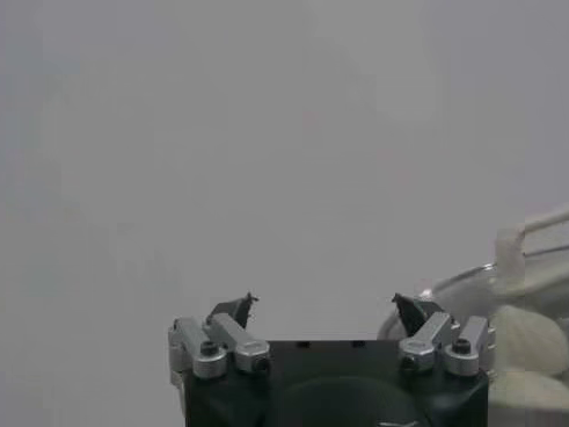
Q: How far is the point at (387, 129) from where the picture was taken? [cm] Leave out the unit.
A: 55.8
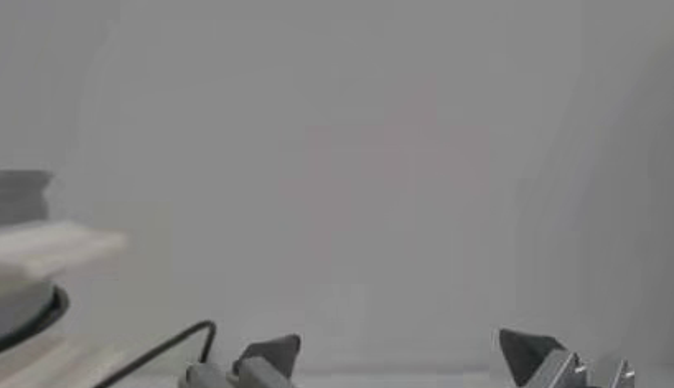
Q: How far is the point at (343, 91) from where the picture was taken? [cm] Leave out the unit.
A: 57.3
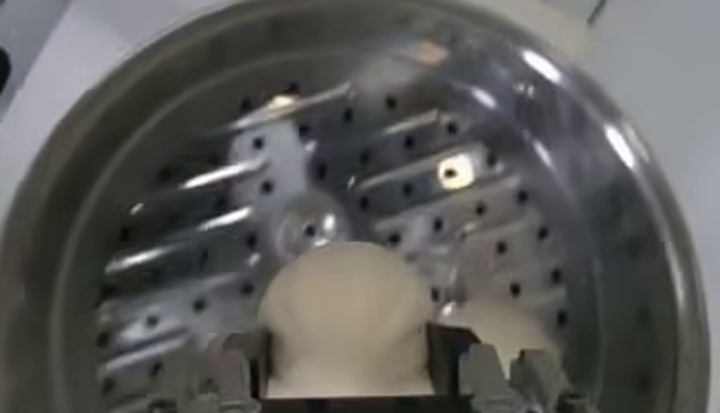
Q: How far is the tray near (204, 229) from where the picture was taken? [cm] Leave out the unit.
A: 32.2
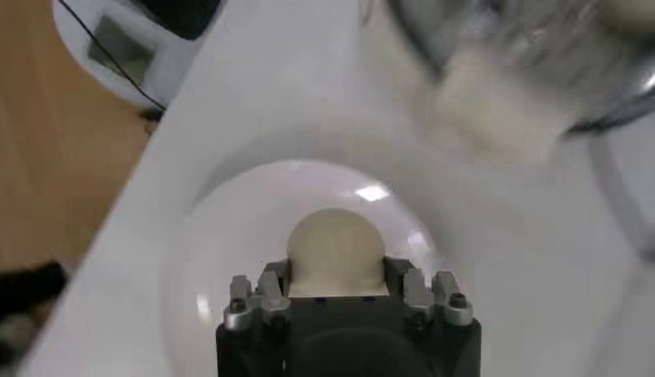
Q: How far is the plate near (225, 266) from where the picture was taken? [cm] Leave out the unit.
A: 37.9
